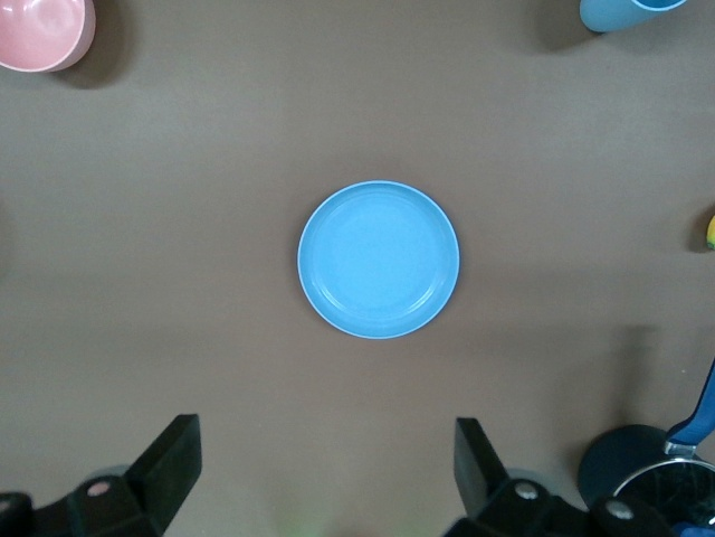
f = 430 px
Which sits in front relative to the camera, the point at <564, 482> or the point at <248, 181>? Reply in plain English.

In this photo, of the point at <564, 482> and the point at <248, 181>, the one closer to the camera is the point at <248, 181>.

Which sits in front relative to the camera, the point at <174, 57> or the point at <53, 356>? Reply in plain English.

In this photo, of the point at <174, 57> and the point at <53, 356>, the one closer to the camera is the point at <174, 57>.

How far is the point at <466, 382> from where the picture was taken, in centimeters? Reply in plain English.

The scene depth at the point at <466, 382> is 58.9 centimeters.

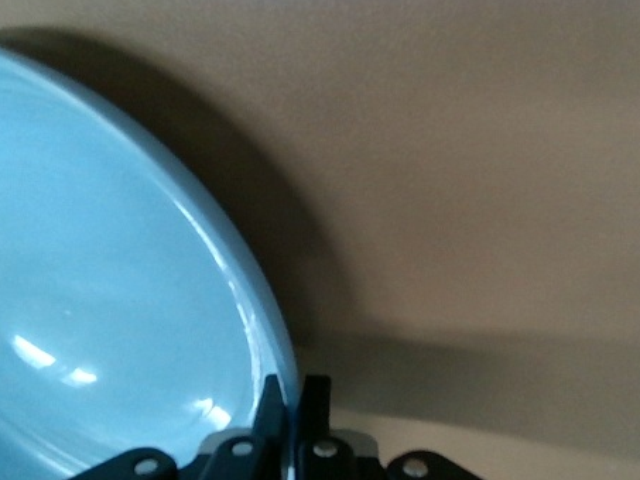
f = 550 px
Which sits in front relative to the camera, the point at <325, 383> or the point at <136, 0>? Reply in plain English.

In this photo, of the point at <325, 383> and the point at <136, 0>, the one closer to the camera is the point at <136, 0>.

Which sits in front relative to the camera, the point at <62, 345> or the point at <346, 175>? Reply in plain English.

In this photo, of the point at <62, 345> and the point at <346, 175>, the one closer to the camera is the point at <346, 175>.

How far is the point at <188, 213> from where the picture was taken, in centimeters? Reply in plain English.

The scene depth at the point at <188, 213> is 13.4 centimeters.

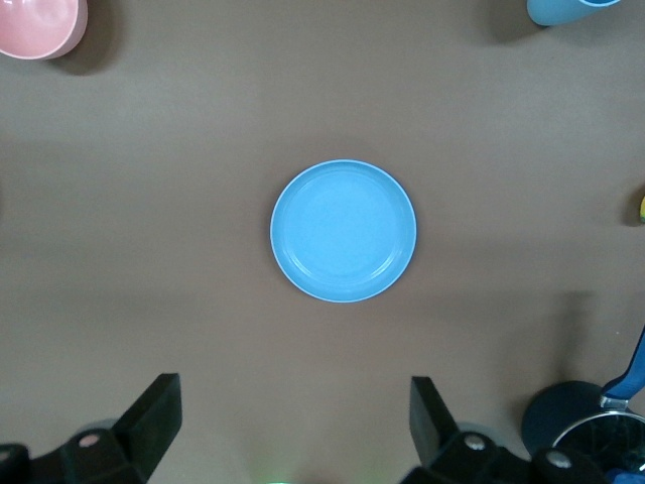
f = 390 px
How far is the point at <465, 200> from where the picture was taken, in centimeters? Reply in plain English.

The scene depth at the point at <465, 200> is 54.2 centimeters.

